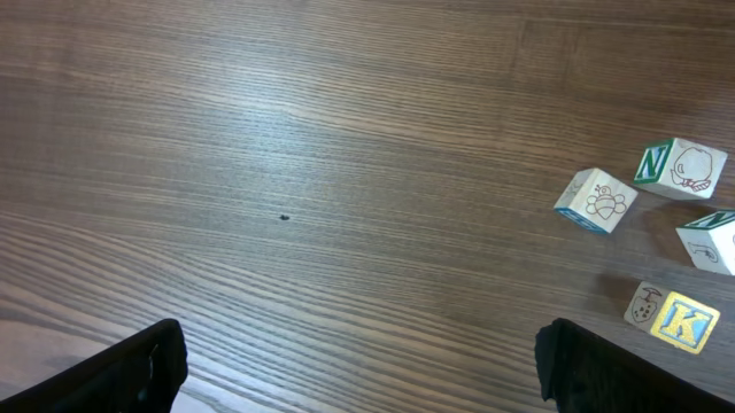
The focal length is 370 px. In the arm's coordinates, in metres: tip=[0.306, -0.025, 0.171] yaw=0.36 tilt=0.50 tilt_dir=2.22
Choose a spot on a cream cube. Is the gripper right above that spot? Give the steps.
Cream cube: pixel (680, 168)
Going straight down, the gripper lands at: (403, 259)
Offset right in the picture ≈ 0.166 m
Offset up in the picture ≈ 0.063 m
Picture right, in the arm's axes = (cos(yaw), sin(yaw)) = (cos(0.36), sin(0.36)) = (0.936, 0.352)
Picture up, in the arm's axes = (-sin(yaw), cos(yaw)) = (-0.352, 0.936)
Move = offset right * picture right + offset up * picture up = 0.166 * (0.936, 0.352) + 0.063 * (-0.352, 0.936) = (0.133, 0.117) m
New position = tip + move = (0.306, -0.025) + (0.133, 0.117) = (0.439, 0.092) m
Distance to move = sqrt(0.133^2 + 0.117^2) = 0.177 m
Lined up (within 0.02 m)? 0.177 >= 0.02, so no
